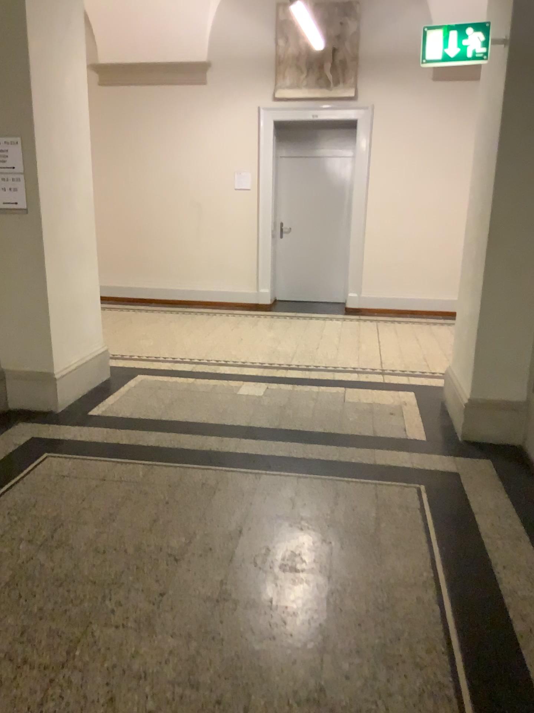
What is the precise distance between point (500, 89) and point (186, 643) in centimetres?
305

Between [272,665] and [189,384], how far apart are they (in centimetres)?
290

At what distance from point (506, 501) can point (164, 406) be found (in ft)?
7.49

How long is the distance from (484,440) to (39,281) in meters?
2.97

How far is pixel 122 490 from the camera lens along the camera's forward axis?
293 cm

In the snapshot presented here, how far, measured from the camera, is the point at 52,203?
12.6 ft

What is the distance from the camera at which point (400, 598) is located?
7.11 feet

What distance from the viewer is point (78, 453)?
3.35 meters

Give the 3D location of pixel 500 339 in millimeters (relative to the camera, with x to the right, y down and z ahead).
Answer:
(1377, -52, 3461)

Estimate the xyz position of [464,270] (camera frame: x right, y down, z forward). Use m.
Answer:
(1.21, -0.48, 3.59)

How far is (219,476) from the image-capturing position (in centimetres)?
311

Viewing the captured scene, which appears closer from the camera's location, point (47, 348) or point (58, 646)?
point (58, 646)

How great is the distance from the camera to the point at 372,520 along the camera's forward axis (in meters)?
2.69

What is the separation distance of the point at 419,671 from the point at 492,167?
2566 mm

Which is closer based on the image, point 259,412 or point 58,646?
point 58,646

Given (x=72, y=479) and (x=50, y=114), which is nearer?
(x=72, y=479)

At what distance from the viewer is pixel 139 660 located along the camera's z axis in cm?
186

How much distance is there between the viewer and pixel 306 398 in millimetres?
4344

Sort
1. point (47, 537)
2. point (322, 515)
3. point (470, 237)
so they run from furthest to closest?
point (470, 237), point (322, 515), point (47, 537)

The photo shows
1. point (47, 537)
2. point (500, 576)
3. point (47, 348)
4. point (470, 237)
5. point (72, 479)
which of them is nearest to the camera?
point (500, 576)

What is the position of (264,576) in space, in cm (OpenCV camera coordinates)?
(-1, 88, 229)

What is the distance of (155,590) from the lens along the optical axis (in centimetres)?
220

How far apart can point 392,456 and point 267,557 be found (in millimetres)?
1220
